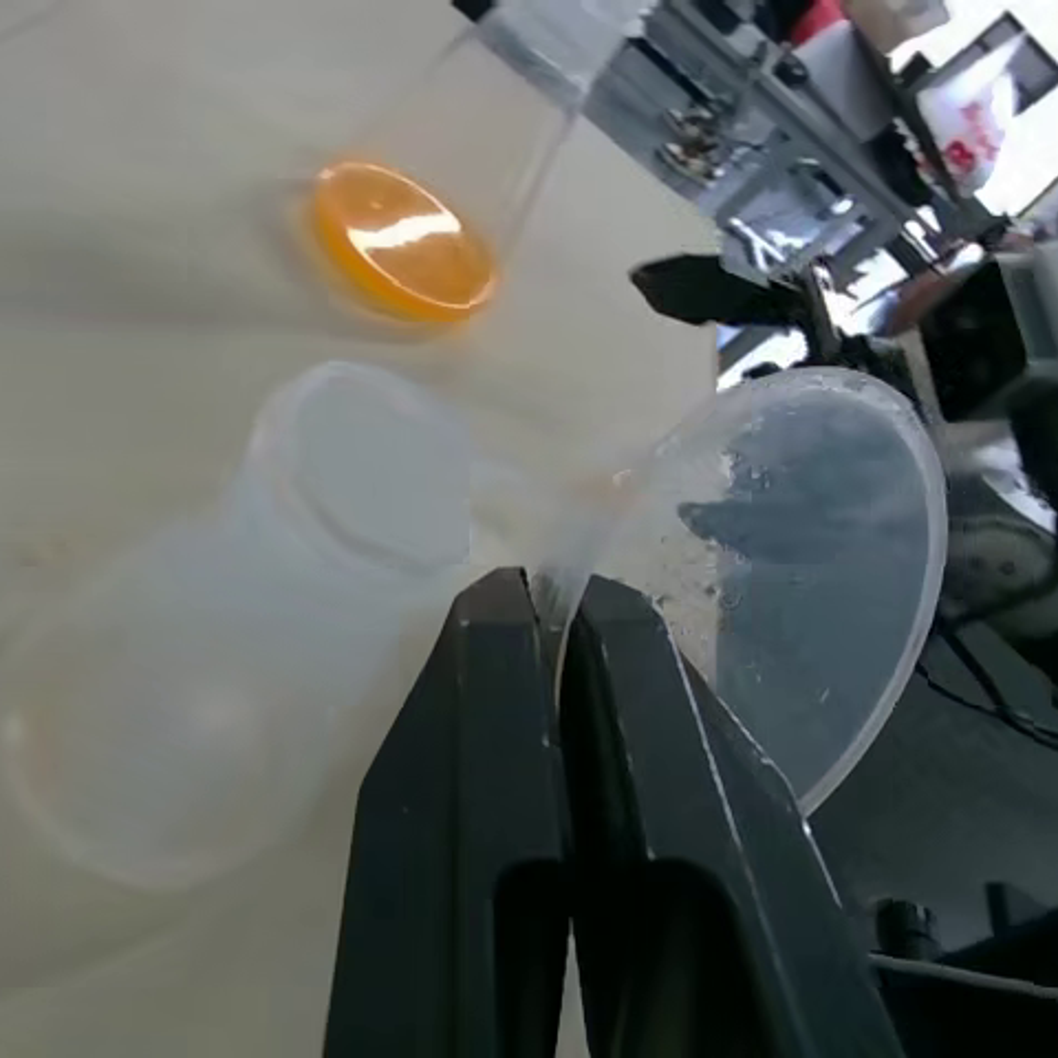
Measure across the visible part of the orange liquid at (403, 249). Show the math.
True span ≈ 9.0 cm
Opposite edges: (320, 173), (471, 312)
Span in pixels = √((471 − 320)² + (312 − 173)²) = 205 px
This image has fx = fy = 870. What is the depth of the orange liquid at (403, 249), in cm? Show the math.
Distance from the camera = focal length × true span ÷ span in pixels = 870 × 9.0 ÷ 205 = 38.2 cm
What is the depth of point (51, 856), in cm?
18.9
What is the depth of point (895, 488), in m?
0.13
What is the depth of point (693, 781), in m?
0.06
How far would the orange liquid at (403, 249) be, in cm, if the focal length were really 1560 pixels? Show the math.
Distance from the camera = focal length × true span ÷ span in pixels = 1560 × 9.0 ÷ 205 = 68.5 cm
